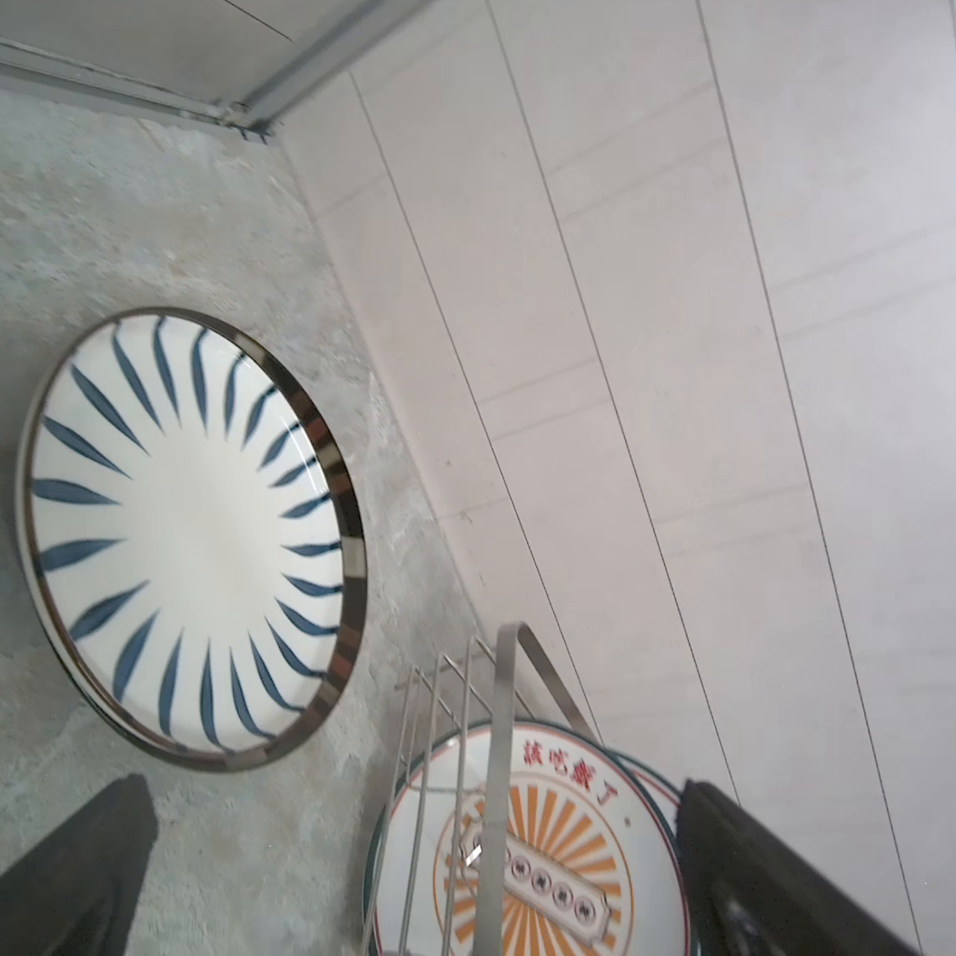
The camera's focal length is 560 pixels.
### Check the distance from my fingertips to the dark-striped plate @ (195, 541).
21.1 cm

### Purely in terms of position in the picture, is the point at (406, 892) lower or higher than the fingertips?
lower

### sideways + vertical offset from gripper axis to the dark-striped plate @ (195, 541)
left by 10.4 cm, down by 5.8 cm

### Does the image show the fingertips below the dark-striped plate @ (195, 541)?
yes

